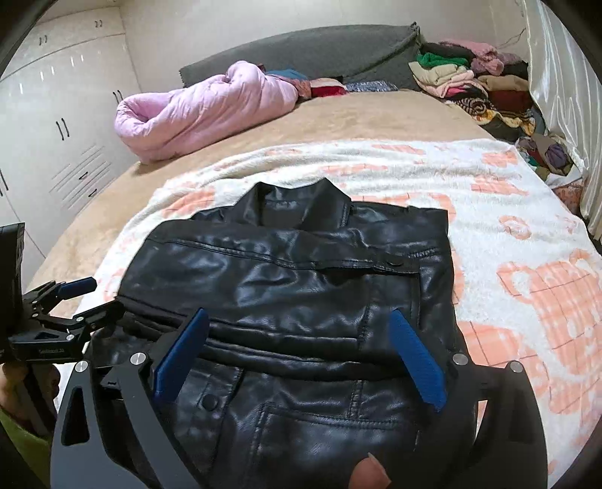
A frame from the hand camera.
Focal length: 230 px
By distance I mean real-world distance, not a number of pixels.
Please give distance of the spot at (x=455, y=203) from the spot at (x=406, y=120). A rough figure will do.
Around 56 centimeters.

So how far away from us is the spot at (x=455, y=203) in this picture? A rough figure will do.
Around 31 centimeters.

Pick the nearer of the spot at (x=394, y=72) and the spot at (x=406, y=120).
The spot at (x=406, y=120).

